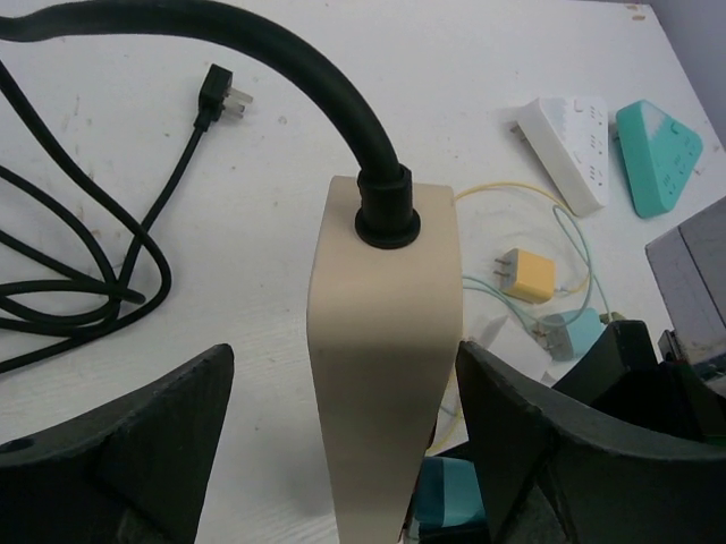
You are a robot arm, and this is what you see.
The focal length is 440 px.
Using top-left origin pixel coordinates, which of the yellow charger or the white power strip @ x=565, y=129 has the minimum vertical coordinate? the white power strip
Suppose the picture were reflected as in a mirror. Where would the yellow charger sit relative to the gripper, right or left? left
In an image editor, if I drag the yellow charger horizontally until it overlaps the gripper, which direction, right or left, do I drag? left
